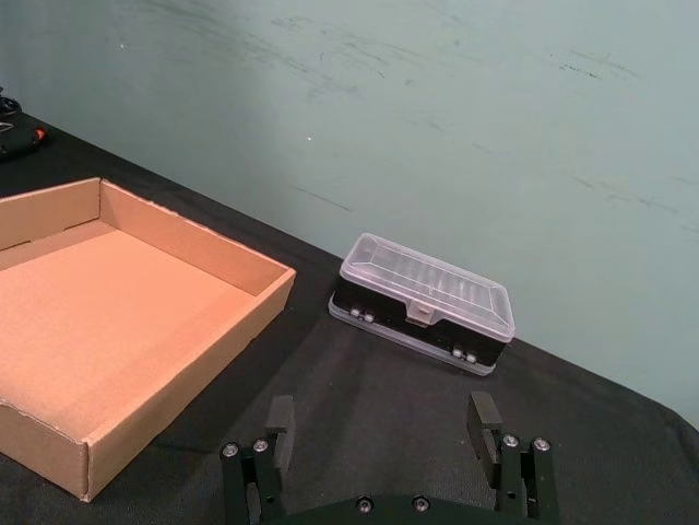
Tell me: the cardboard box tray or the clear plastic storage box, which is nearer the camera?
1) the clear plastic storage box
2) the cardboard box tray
2) the cardboard box tray
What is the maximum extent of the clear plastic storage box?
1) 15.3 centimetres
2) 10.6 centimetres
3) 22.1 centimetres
1) 15.3 centimetres
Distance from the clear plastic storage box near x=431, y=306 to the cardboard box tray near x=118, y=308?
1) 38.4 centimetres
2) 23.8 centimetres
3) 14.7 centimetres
2) 23.8 centimetres
